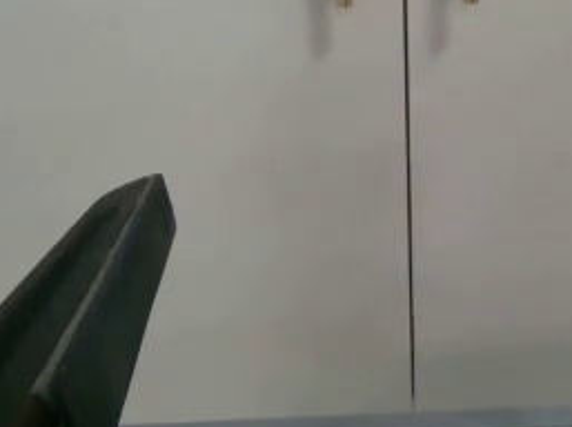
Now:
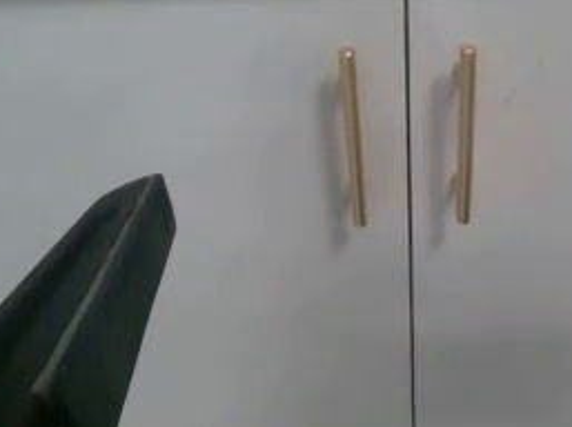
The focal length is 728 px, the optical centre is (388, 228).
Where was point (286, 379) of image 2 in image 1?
[261, 240]
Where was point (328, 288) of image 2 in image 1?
[308, 111]
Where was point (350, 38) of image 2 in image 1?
out of view
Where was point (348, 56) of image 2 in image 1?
out of view
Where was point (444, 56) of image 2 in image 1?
out of view
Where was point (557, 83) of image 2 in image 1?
out of view
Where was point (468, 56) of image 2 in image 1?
out of view
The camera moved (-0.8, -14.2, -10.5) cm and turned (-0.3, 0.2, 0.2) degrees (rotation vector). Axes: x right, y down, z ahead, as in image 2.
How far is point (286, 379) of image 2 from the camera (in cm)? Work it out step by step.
In image 1: (261, 240)
Lens distortion: small
Without the rotation = (261, 240) rotated by (0.3, -0.2, -0.2) degrees = (258, 237)
Shift in y = 237 - 379 = -142 px
Pixels from centre = 237 - 228 = 9 px
Depth = (focal length * move down - pixels from centre * move ahead) / shift = (728 * (-14.2) - 9 * (-10.5)) / (-142) = (-10337.6 - (-94.5)) / (-142) = -10243.1 / (-142) = 72.1 cm
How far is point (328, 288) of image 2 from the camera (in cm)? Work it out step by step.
In image 1: (308, 111)
Lens distortion: small
Without the rotation = (308, 111) rotated by (0.3, -0.2, -0.2) degrees = (305, 107)
Shift in y = 107 - 288 = -181 px
Pixels from centre = 107 - 228 = -121 px
Depth = (focal length * move down - pixels from centre * move ahead) / shift = (728 * (-14.2) - (-121) * (-10.5)) / (-181) = (-10337.6 - 1270.5) / (-181) = -11608.1 / (-181) = 64.1 cm
